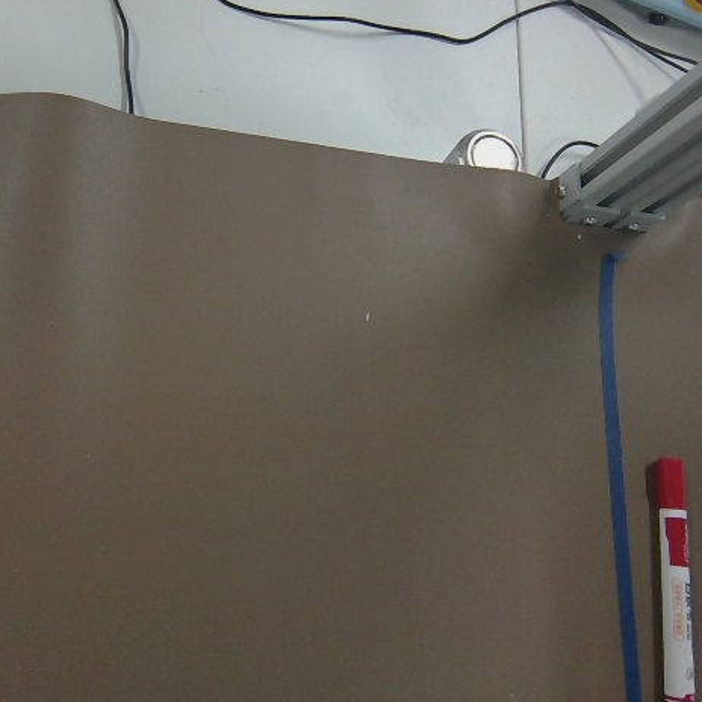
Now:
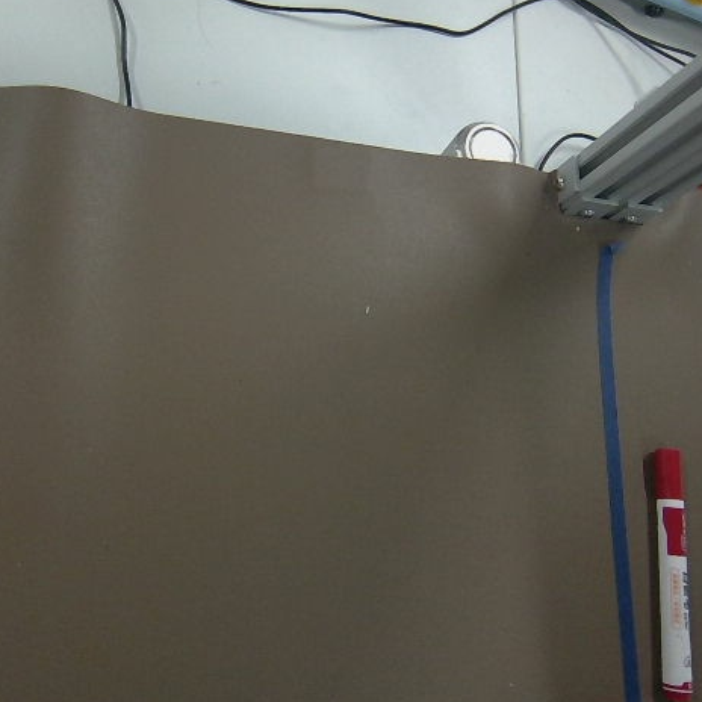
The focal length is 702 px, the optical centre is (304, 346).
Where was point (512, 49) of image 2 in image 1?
[514, 57]
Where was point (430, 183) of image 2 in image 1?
[431, 191]
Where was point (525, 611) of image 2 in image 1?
[526, 622]
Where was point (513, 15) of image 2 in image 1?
[516, 23]
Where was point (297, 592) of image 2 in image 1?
[295, 600]
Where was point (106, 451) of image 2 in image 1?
[104, 458]
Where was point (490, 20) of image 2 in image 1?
[493, 28]
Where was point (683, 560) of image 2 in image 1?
[685, 571]
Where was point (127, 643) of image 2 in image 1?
[124, 651]
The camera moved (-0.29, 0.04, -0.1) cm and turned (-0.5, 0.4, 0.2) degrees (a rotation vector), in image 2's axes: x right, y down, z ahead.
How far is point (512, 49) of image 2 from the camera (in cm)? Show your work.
Same point in image 1: (514, 57)
Lens distortion: small
Without the rotation = (514, 57) rotated by (0.5, -0.4, -0.2) degrees = (508, 50)
Shift in x = 508 - 512 = -4 px, too small to triangulate
Depth by eye ≈ 63.2 cm
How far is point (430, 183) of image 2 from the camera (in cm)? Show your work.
Same point in image 1: (431, 191)
Lens distortion: small
Without the rotation = (431, 191) rotated by (0.5, -0.4, -0.2) degrees = (426, 184)
Shift in x = 426 - 430 = -4 px, too small to triangulate
Depth by eye ≈ 45.1 cm
